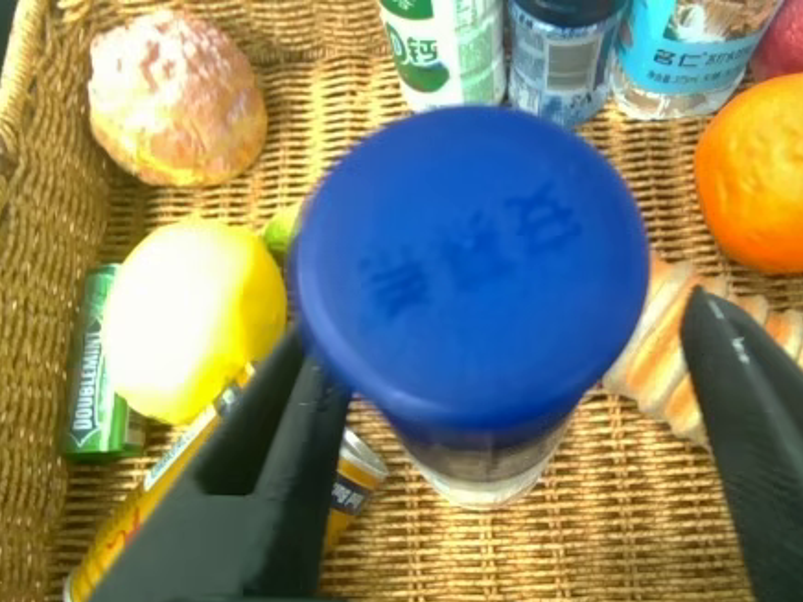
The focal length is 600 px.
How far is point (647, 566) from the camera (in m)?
0.232
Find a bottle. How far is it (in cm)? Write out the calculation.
Location: (689, 39)
Edges: (612, 59), (748, 59)
Size in the image = 748 − 612 = 136 px
Physical size ≈ 5.6 cm
Distance from the camera = focal length × physical size ÷ size in the image = 600 × 5.6 ÷ 136 = 24.7 cm
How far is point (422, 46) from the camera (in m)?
0.238
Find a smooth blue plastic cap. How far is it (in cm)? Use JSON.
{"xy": [468, 258], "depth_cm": 7.2}
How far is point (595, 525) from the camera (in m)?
0.237
